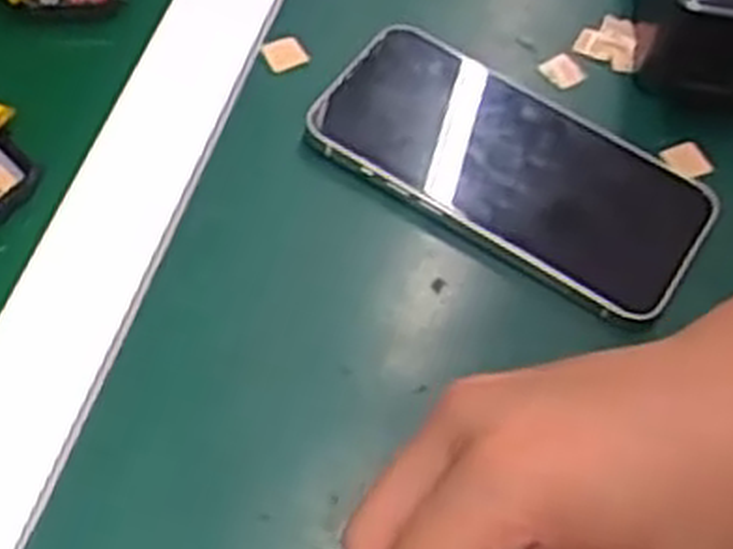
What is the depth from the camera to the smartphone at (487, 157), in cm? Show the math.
Edges: (340, 73), (686, 272)
Actual span across the line of sight: about 14.9 cm
Span in pixels = sqrt((686 - 340)^2 + (272 - 73)^2) = 399 px
Focal length: about 1140 px
Depth = focal length * actual span / span in pixels = 1140 * 14.9 / 399 = 42.6 cm
